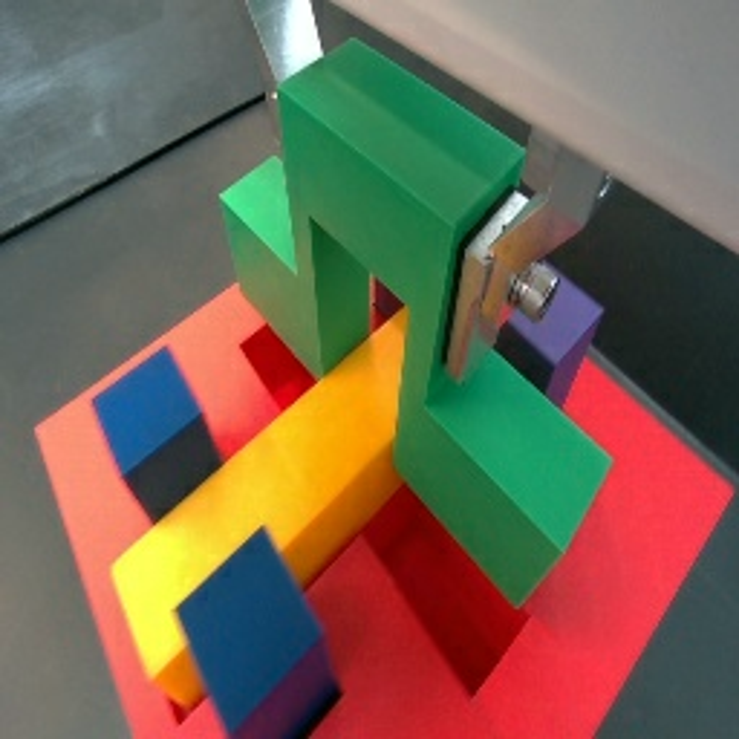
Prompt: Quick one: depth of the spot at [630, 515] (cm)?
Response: About 18.8 cm

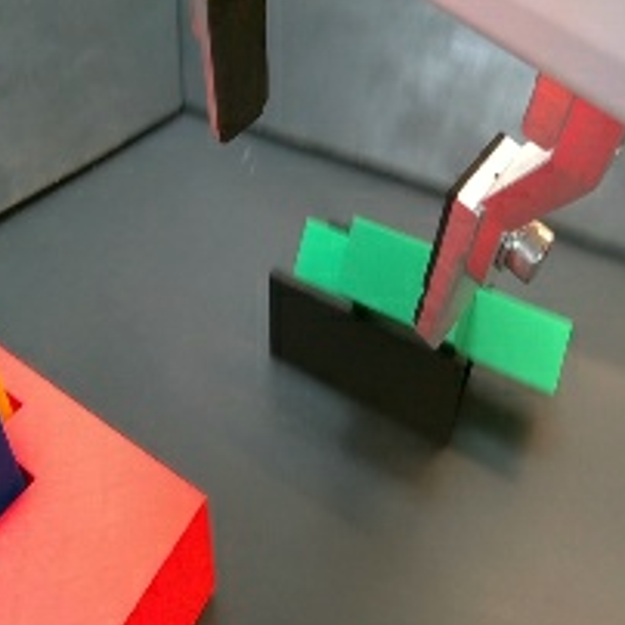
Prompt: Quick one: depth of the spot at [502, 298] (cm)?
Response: About 27.1 cm

